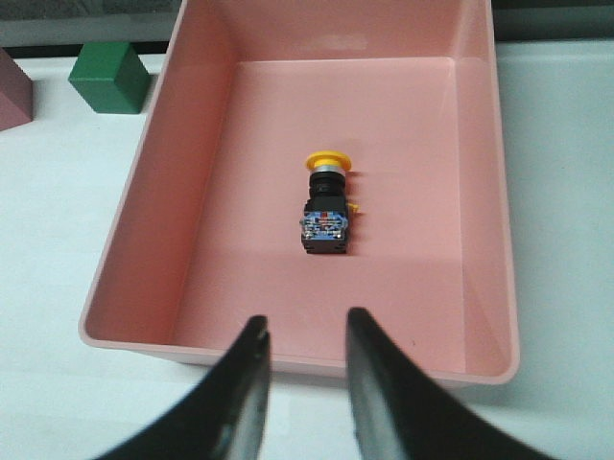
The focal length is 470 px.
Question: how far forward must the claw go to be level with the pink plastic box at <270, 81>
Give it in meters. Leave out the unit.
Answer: 0.386

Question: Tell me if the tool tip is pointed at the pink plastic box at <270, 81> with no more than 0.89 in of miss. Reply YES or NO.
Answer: NO

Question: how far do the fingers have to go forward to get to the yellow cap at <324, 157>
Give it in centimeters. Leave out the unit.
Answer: 27.1

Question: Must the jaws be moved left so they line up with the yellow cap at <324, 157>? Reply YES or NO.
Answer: NO

